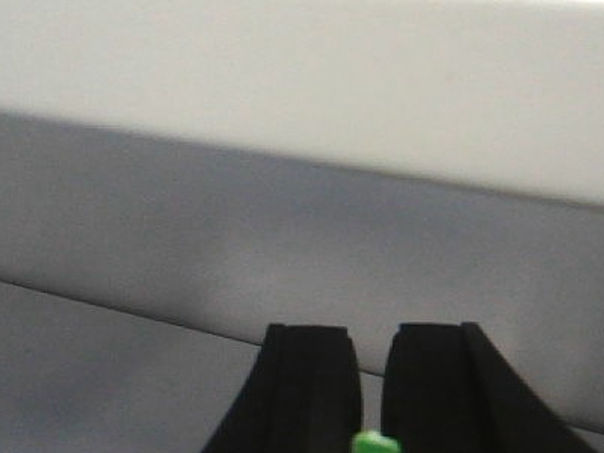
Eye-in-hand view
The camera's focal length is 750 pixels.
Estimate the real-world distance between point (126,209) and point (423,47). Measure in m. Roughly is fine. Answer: 0.48 meters
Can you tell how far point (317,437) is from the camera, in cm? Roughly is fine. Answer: 9 centimeters
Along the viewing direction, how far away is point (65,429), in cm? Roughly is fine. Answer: 44 centimeters
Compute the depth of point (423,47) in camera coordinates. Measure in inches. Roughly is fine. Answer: 3 inches
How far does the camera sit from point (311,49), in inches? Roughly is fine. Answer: 3 inches
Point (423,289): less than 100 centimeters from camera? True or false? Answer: true
